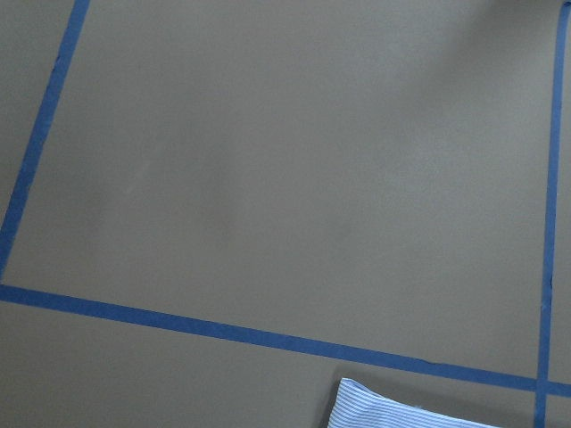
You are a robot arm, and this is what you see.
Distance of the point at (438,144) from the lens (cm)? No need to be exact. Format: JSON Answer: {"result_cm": 32}
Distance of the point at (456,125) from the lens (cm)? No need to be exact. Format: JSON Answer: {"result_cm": 33}
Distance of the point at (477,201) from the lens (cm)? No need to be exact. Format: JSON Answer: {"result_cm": 32}
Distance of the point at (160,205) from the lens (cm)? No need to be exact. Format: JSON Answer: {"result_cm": 28}
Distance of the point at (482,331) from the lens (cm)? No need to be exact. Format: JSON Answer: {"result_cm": 31}
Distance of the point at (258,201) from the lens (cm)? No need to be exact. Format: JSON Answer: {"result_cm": 29}
